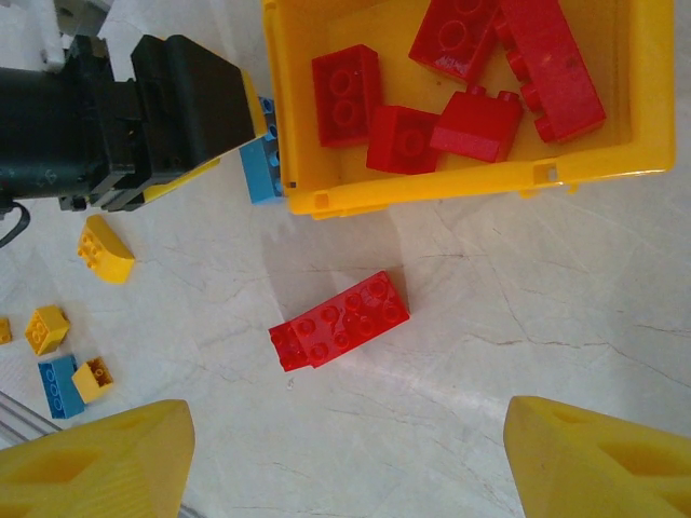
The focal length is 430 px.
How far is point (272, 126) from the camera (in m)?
0.256
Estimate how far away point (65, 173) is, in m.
0.183
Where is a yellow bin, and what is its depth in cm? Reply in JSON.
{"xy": [432, 189], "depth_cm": 16.0}
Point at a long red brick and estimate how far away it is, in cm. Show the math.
Pixel: (340, 319)
Edge pixels: (326, 301), (351, 349)
Size in pixels = √((351 − 326)² + (349 − 301)²) = 54 px
Real size ≈ 3.1 cm
Depth = focal length × real size ÷ size in pixels = 430 × 3.1 ÷ 54 = 24.7 cm
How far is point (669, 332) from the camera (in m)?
0.194
